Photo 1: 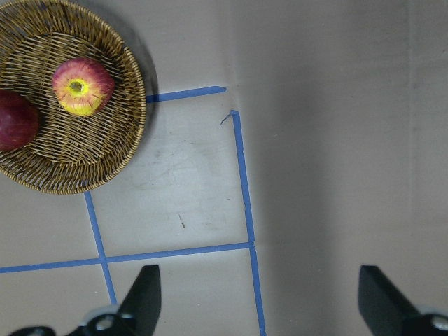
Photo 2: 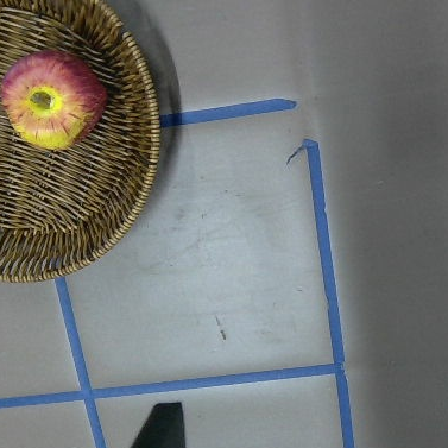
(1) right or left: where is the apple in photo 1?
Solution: left
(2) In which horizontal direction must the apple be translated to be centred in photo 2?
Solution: right
